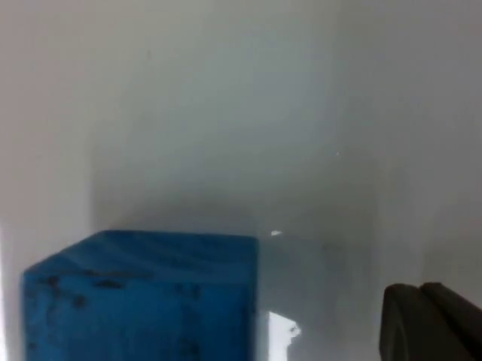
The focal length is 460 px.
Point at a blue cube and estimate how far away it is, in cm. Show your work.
Position in the image: (124, 295)
Endpoints: (22, 295), (255, 295)
Apparent size = 255 - 22 = 233 px
True size ≈ 4.9 cm
Distance from the camera = focal length · true size / apparent size = 460 · 4.9 / 233 = 9.7 cm
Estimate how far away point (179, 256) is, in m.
0.12
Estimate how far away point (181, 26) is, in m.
0.14
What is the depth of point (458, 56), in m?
0.13
